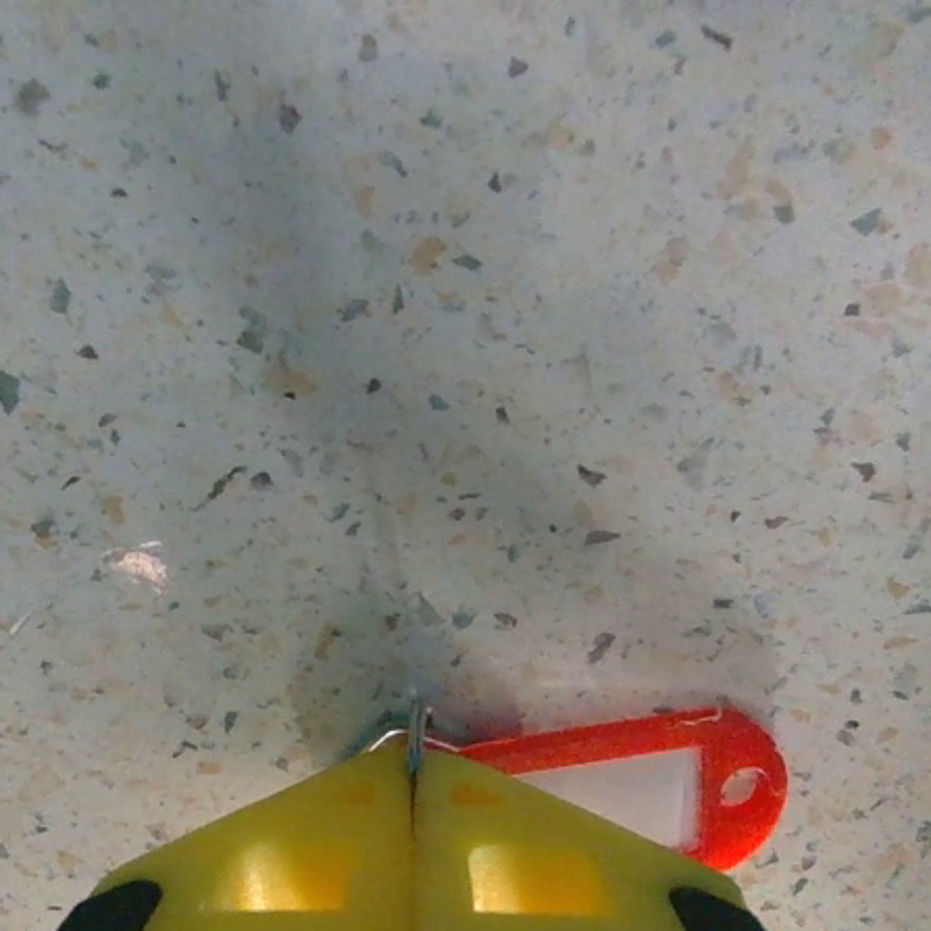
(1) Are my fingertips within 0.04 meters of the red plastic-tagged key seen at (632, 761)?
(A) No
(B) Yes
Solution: (B)
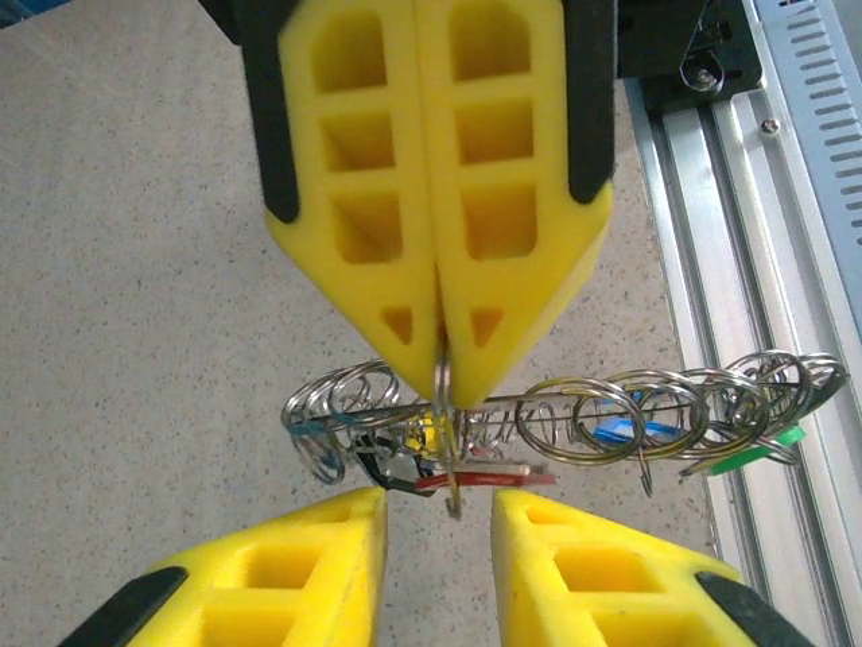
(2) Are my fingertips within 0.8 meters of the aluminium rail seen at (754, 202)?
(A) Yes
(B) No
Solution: (A)
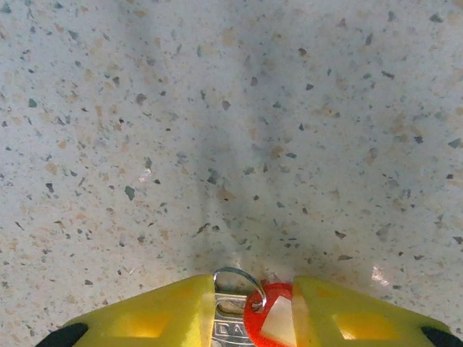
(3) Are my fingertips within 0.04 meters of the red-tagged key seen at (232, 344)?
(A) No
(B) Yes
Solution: (B)
